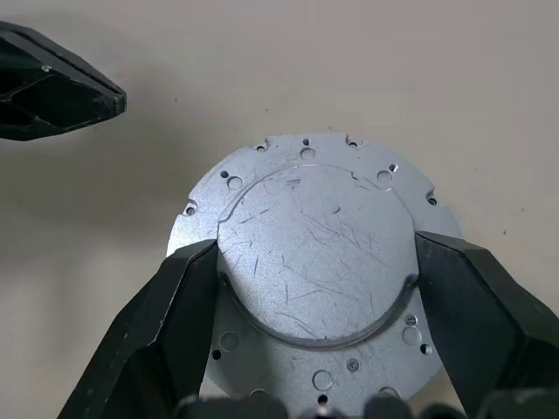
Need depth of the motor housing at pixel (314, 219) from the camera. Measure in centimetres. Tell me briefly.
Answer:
Depth: 9.8 centimeters.
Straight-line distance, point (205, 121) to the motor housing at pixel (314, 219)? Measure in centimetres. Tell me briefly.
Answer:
Straight line: 9.1 centimeters.
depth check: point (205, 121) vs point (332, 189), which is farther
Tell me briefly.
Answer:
point (205, 121)
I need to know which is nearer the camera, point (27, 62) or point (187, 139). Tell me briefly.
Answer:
Point (27, 62), it seems.
